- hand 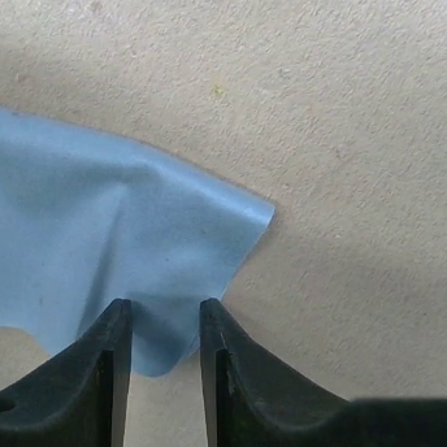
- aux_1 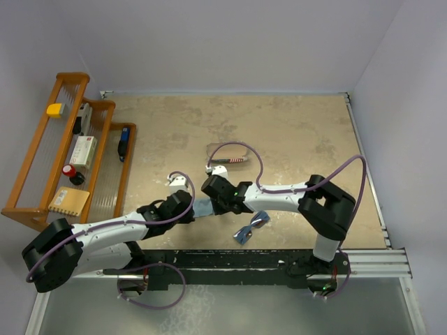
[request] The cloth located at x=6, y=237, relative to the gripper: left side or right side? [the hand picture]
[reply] left
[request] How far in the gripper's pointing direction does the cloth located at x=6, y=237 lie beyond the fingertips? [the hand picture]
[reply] 0.7 inches
